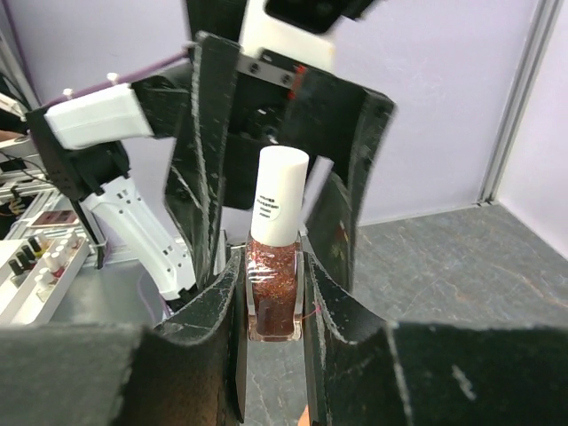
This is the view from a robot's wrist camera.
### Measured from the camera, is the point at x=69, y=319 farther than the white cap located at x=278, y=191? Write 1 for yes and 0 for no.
1

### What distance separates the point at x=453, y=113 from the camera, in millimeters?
805mm from the camera.

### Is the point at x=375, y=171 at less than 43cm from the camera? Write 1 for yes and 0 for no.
0

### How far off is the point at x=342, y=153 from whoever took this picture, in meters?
It's 0.212m away.

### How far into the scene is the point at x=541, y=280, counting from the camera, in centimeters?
Roughly 68.2cm.

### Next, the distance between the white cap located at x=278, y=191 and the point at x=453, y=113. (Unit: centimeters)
~83.7cm

